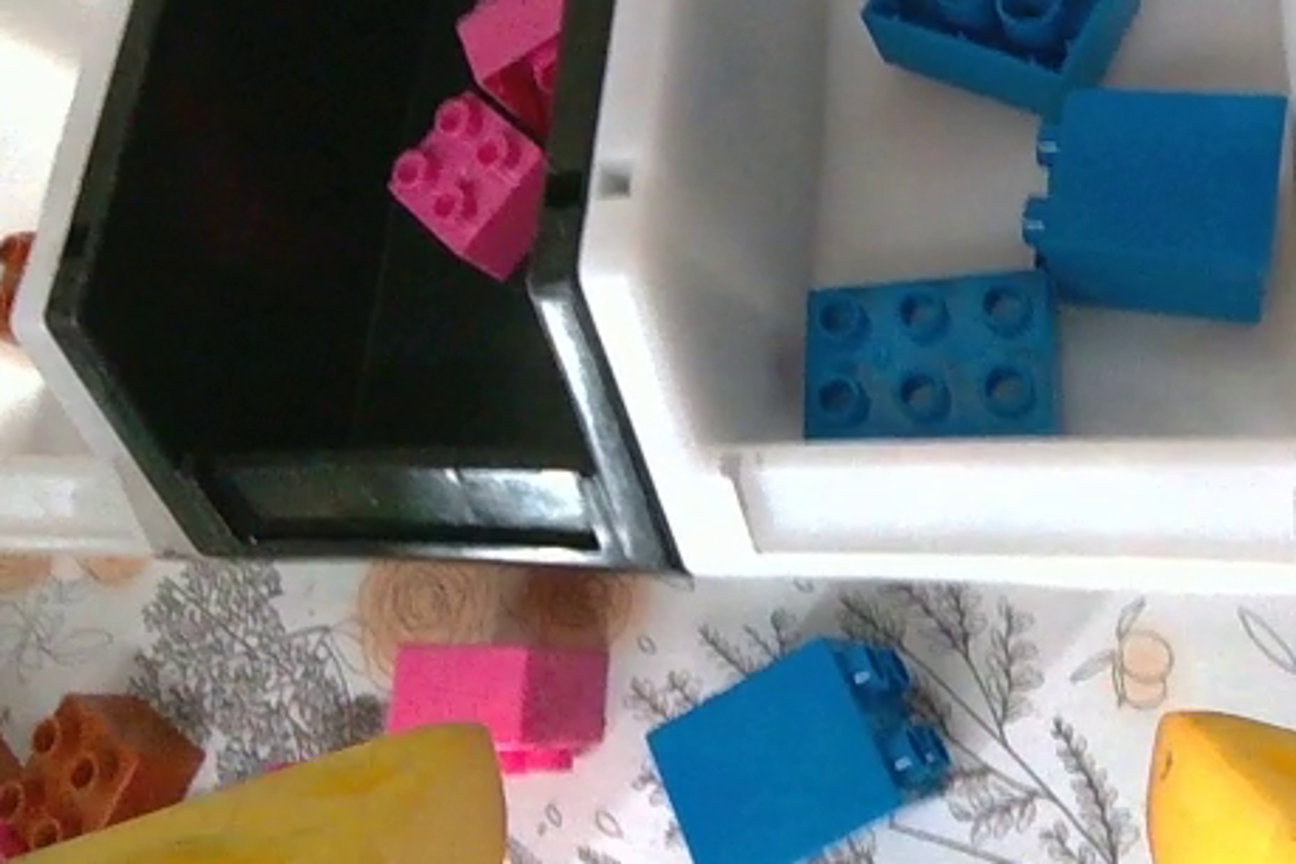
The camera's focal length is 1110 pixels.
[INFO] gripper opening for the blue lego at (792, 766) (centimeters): 3.1
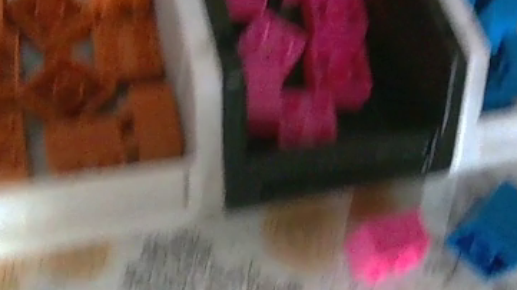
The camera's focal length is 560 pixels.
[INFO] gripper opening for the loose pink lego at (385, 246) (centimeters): 4.2
